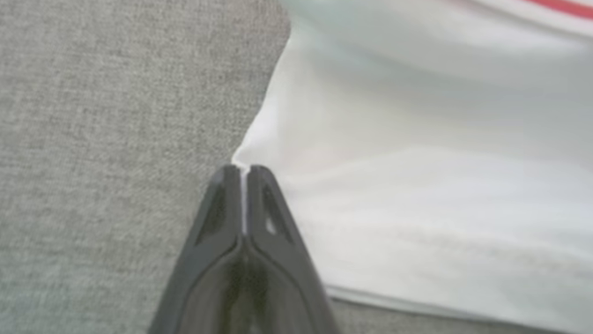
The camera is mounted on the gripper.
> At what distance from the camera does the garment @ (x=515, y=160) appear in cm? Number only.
11.1
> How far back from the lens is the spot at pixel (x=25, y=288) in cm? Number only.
7.6
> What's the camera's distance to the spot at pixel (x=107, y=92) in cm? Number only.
10.3
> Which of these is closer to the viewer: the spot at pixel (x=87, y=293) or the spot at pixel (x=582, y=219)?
spot at pixel (x=87, y=293)
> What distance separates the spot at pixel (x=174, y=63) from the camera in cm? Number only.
11.3
